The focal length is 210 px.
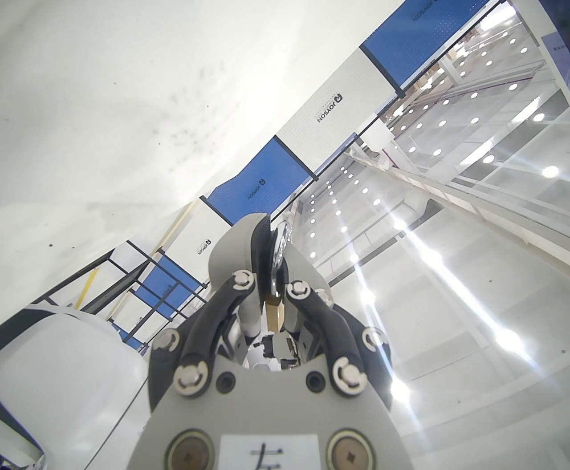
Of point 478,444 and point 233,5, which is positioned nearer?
point 233,5

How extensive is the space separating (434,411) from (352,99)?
331.56 inches

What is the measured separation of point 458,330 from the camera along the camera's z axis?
6.57m

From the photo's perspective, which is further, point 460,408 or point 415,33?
point 460,408

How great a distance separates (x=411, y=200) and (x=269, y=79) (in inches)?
435.93

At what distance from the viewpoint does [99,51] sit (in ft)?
0.21

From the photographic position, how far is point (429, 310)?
23.703 feet

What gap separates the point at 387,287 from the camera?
324.50 inches

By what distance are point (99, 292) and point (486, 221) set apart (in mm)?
11421

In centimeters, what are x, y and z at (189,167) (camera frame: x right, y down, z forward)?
(-9.4, -7.4, 22.8)

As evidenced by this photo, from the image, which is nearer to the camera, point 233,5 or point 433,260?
point 233,5

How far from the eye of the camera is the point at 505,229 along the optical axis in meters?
6.84

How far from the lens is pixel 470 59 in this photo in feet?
28.24

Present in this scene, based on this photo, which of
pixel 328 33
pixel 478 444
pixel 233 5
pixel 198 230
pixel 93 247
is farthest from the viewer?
pixel 478 444

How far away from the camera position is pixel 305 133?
291.7 cm

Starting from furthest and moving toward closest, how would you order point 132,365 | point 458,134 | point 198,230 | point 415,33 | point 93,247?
1. point 458,134
2. point 198,230
3. point 415,33
4. point 132,365
5. point 93,247

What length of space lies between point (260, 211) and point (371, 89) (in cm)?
224.9

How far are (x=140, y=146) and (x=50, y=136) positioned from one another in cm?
5.6

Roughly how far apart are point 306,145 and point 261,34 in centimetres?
309.8

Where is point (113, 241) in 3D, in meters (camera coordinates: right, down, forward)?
(-0.190, 0.006, 0.240)

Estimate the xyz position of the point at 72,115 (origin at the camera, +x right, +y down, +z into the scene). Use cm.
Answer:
(-8.0, -4.7, 7.6)

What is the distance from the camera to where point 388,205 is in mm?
9793

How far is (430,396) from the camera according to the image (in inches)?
236.48
